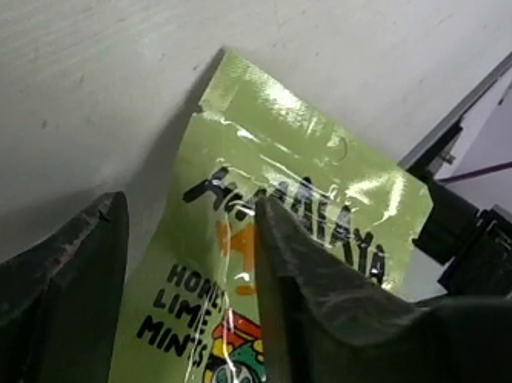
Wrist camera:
How far is the small green-white square snack pouch near (188, 357) from the end of the gripper fingers? Roughly is fine. Spell it out.
Thirty-nine millimetres
